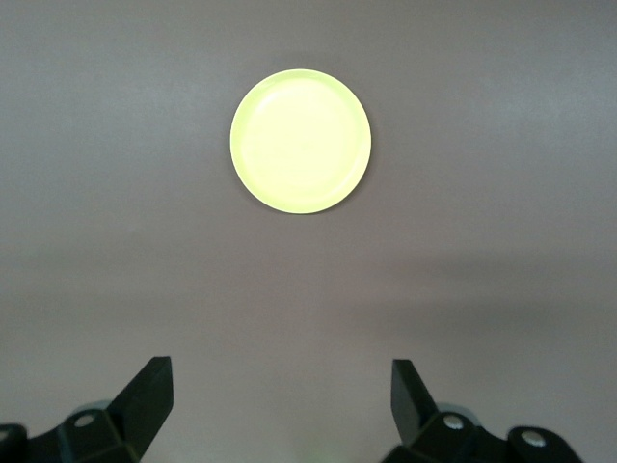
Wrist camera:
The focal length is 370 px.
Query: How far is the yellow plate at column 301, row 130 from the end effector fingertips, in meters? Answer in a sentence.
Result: Right now, the yellow plate at column 301, row 130 is 0.385 m from the gripper tips.
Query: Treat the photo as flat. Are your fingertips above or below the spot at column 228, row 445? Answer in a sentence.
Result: In the photo, the fingertips are above the spot at column 228, row 445.
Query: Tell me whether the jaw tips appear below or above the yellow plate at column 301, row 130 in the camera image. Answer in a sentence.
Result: In the camera image, the jaw tips are below the yellow plate at column 301, row 130.
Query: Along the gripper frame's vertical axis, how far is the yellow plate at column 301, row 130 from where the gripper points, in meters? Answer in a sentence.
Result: The gripper's vertical error to the yellow plate at column 301, row 130, expressed in its own frame, is 0.156 m up.
